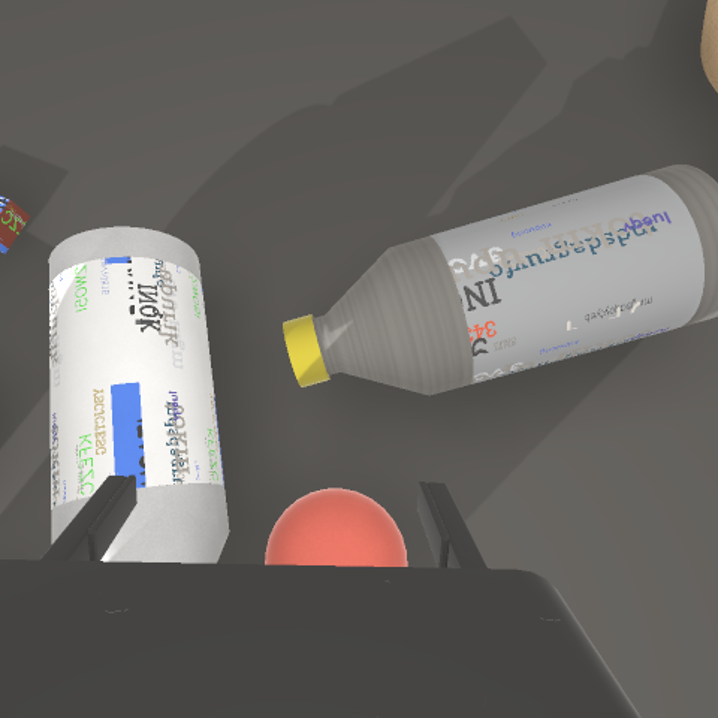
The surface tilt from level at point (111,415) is 10 deg.
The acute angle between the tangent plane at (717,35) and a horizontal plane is 74 deg.
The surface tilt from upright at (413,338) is 47 deg.
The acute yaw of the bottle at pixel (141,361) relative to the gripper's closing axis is 79 deg.
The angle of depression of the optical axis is 72 deg.
